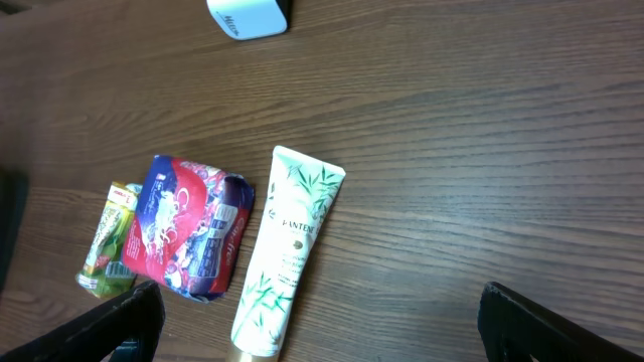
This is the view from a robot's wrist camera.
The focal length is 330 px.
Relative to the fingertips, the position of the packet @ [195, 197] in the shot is higher.
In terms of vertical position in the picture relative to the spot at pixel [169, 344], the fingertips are further up.
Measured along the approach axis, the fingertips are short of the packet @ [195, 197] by 8.3 inches.
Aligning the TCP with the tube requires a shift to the left.
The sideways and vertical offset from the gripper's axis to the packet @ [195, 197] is 4.8 inches left and 3.0 inches down.
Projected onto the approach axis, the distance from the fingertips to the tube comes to 8.1 inches.
